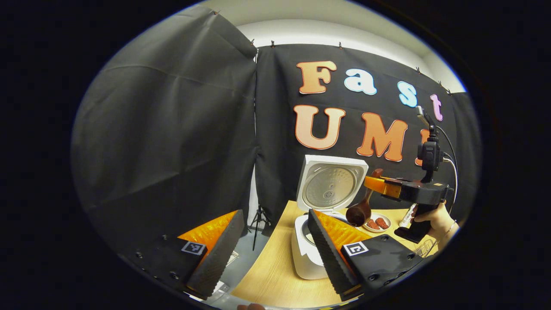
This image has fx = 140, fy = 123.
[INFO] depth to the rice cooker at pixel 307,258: 9.4 inches
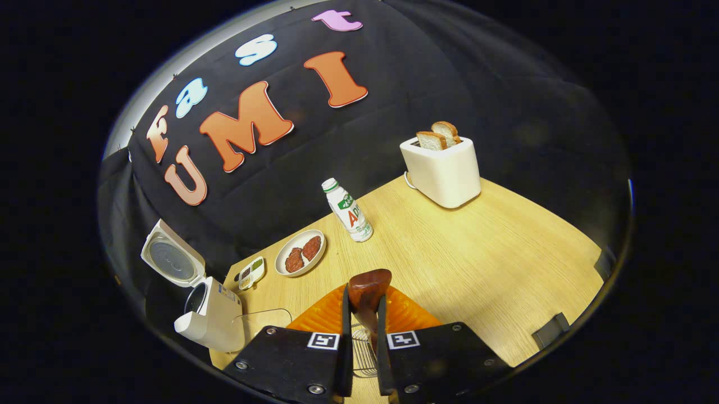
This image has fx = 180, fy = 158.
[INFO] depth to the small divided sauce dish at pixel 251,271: 22.1 inches
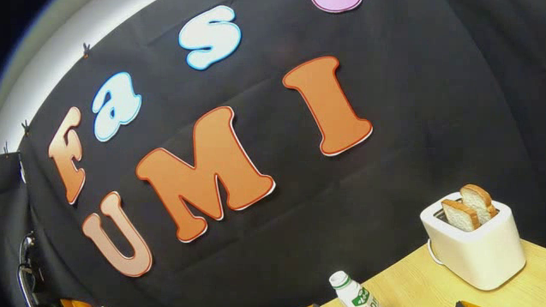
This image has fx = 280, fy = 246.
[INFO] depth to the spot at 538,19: 15.1 inches
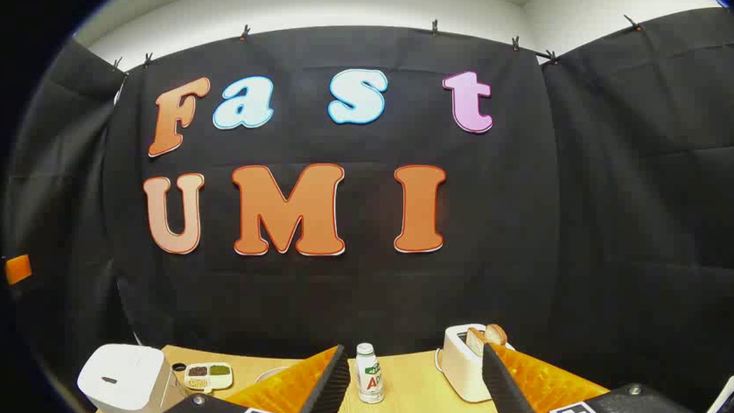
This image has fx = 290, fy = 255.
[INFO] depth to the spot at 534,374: 3.4 inches
